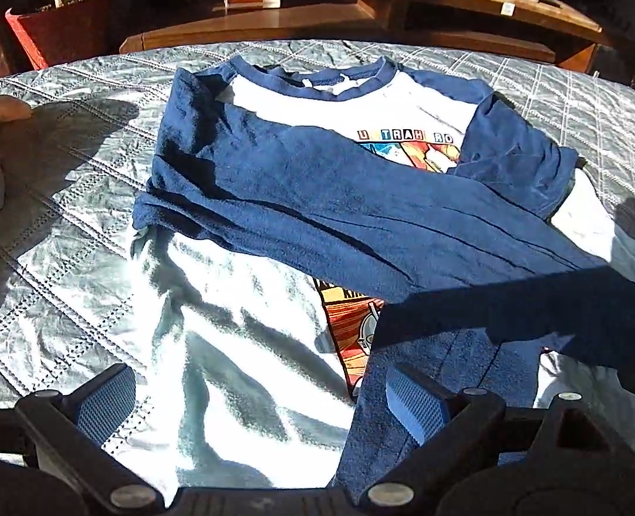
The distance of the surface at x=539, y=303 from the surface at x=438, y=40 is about 36.0 inches.
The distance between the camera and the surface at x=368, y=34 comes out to 35.3 inches.
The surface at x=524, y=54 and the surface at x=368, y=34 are 19.1 inches apart.
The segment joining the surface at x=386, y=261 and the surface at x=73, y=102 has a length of 12.4 inches.
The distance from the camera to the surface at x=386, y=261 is 9.9 inches.
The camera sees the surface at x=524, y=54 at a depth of 40.5 inches.
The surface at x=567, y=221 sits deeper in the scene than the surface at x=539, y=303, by 2.8 inches.
